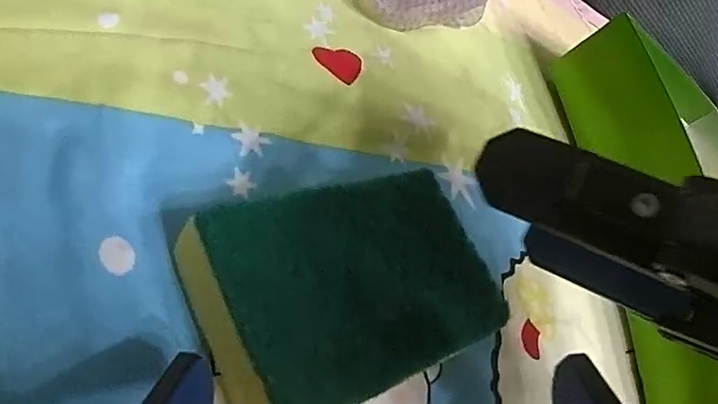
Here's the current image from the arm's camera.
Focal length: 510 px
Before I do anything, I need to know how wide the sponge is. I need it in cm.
Looks like 6.0 cm.
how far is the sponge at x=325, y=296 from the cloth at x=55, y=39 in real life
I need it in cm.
13.3 cm
